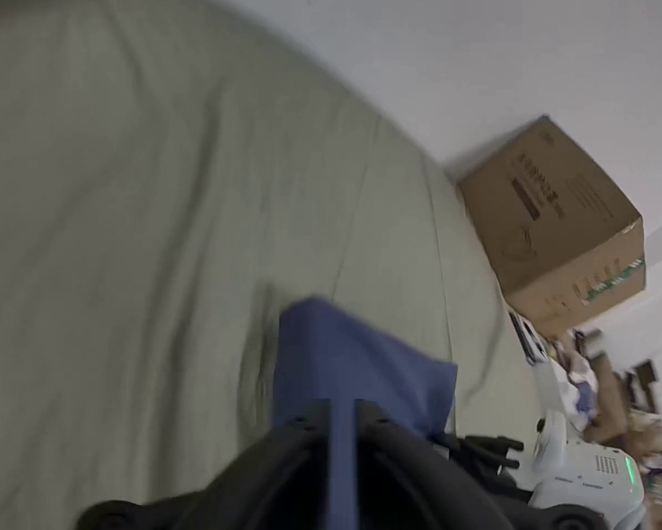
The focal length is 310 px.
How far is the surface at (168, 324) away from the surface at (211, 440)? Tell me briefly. Looks like 78 millimeters.
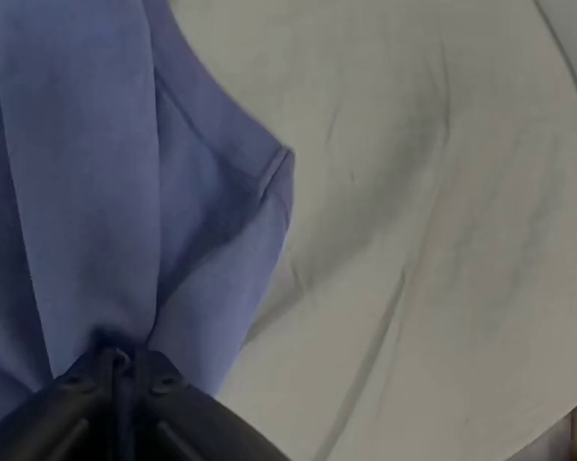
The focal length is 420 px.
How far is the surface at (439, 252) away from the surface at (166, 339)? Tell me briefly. Looks like 113 millimeters.
